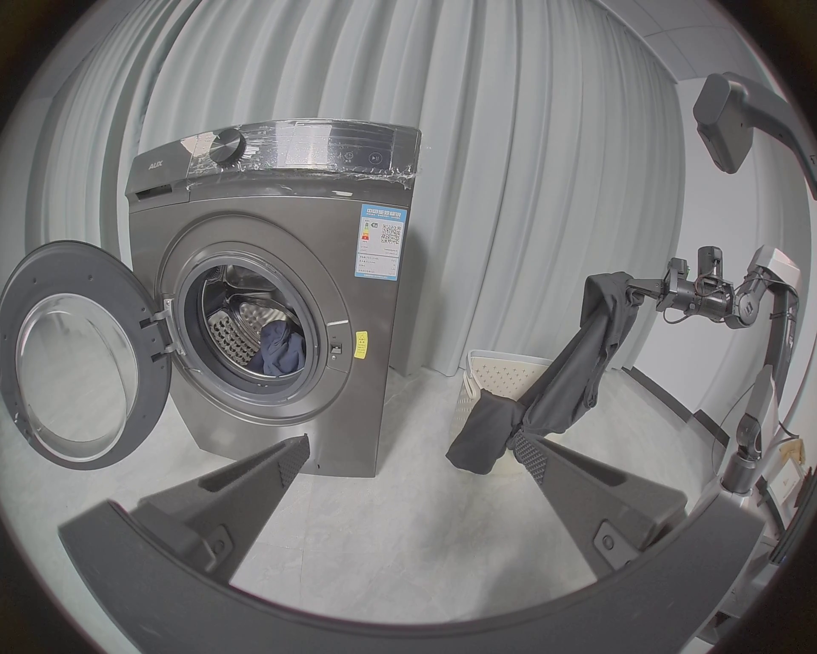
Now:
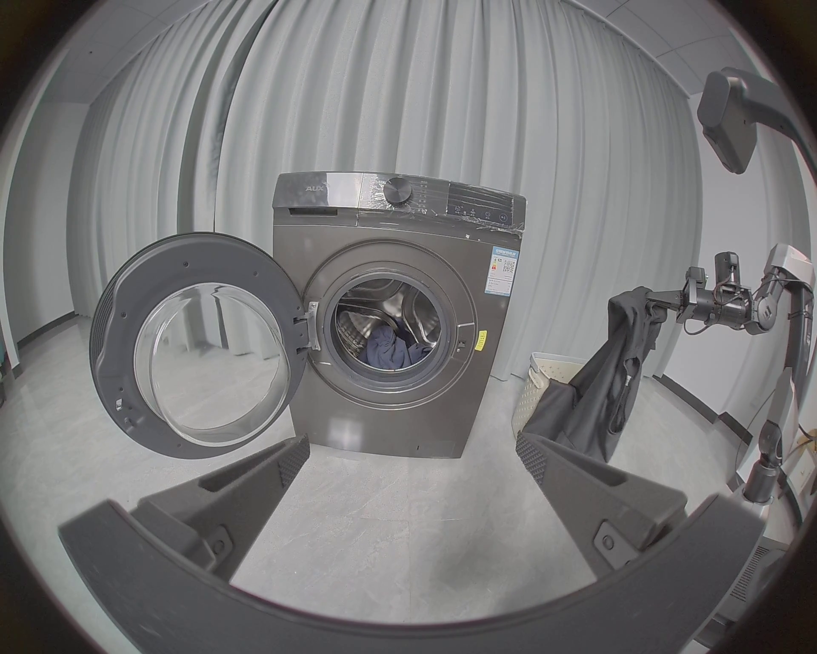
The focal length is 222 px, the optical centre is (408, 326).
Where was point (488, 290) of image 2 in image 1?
[360, 272]
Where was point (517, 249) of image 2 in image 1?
[404, 207]
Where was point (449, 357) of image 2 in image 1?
[323, 367]
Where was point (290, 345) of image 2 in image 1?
[141, 352]
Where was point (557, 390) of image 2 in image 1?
[490, 405]
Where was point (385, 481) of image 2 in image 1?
[284, 501]
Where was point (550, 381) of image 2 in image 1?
[482, 392]
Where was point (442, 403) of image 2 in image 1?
[330, 420]
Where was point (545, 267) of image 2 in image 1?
[497, 246]
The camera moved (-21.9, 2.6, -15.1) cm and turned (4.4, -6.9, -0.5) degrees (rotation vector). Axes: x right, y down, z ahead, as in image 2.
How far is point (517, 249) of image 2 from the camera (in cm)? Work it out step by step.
Same point in image 1: (404, 207)
Lens distortion: too large to triangulate
Depth by eye ≈ 46.7 cm
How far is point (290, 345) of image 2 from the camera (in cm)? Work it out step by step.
Same point in image 1: (141, 352)
Lens distortion: too large to triangulate
Depth by eye ≈ 47.1 cm
